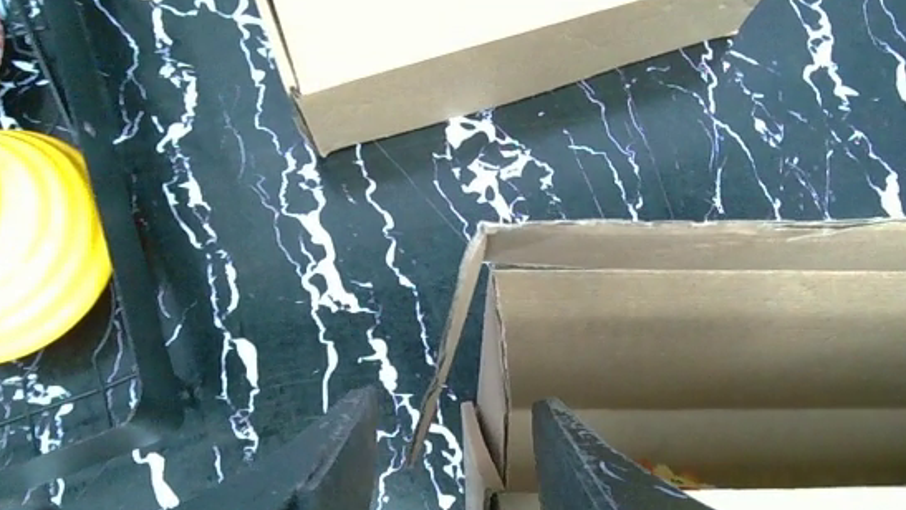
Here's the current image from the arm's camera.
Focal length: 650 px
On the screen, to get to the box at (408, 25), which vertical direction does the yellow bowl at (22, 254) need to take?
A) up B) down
A)

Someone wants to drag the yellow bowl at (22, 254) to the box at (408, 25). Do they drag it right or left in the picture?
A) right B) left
A)

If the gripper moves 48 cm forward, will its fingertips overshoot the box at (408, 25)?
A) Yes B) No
A)

